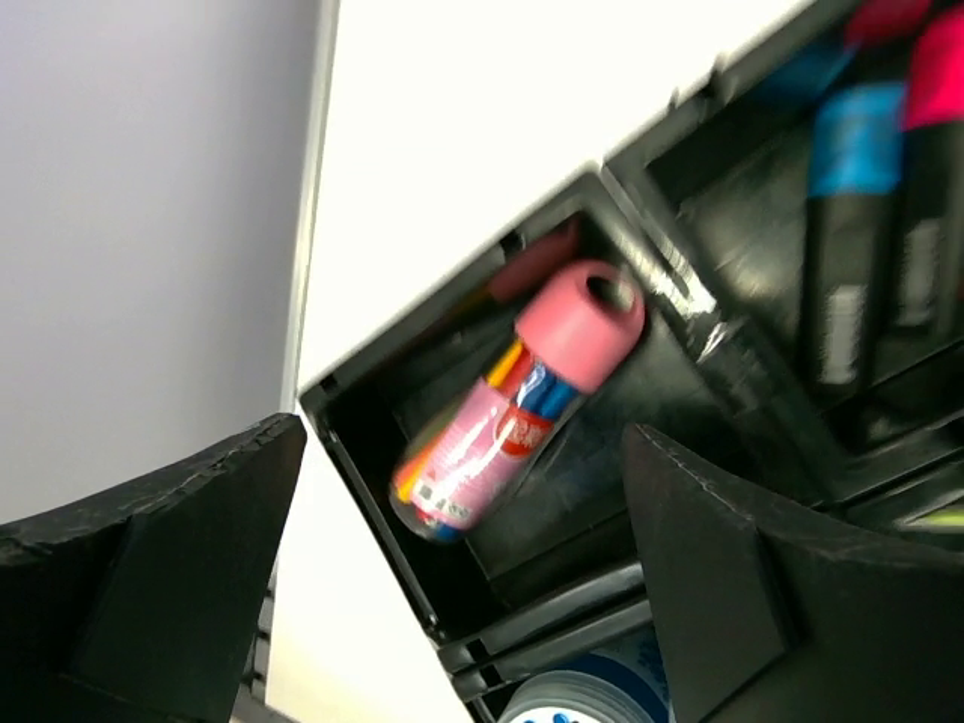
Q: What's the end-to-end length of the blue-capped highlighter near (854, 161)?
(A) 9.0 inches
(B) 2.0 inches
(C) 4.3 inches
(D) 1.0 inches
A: C
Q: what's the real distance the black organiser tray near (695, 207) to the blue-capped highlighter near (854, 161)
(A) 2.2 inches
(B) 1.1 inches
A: A
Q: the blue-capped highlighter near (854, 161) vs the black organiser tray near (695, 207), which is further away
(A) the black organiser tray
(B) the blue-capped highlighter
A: A
